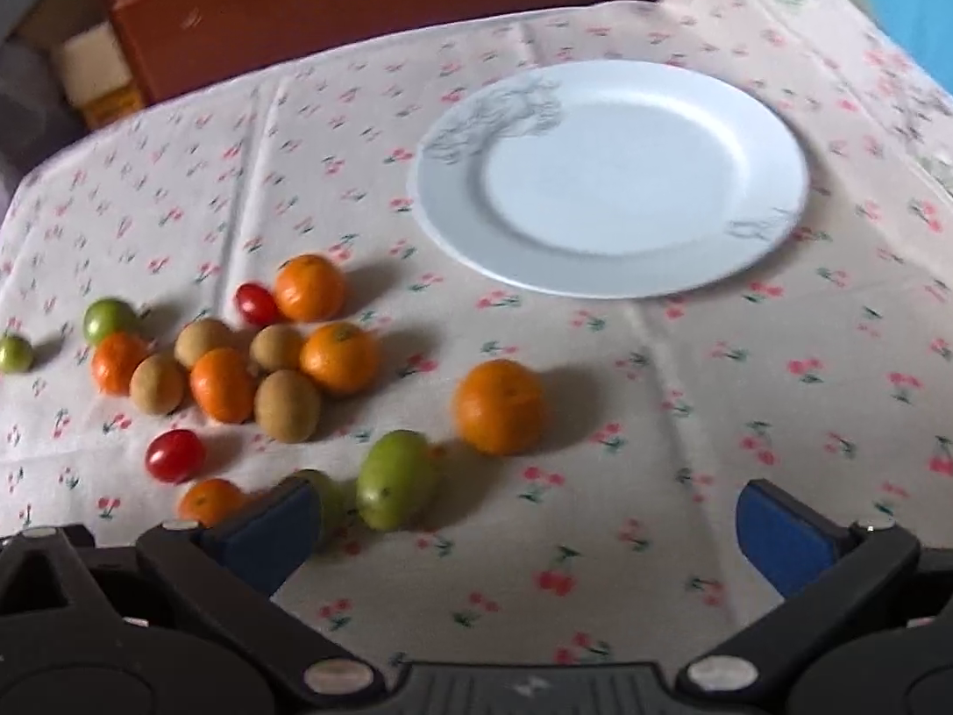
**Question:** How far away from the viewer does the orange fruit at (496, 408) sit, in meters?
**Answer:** Its depth is about 0.229m.

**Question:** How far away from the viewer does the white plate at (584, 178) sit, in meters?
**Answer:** Its depth is about 0.338m.

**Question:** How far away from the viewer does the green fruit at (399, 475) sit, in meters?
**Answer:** Its depth is about 0.218m.

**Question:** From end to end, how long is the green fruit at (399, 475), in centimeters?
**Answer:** Around 3.7cm long.

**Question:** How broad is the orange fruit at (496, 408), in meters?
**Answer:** I'd put it at 0.034m.

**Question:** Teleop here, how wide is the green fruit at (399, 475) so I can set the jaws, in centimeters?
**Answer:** I'd estimate 2.7cm.

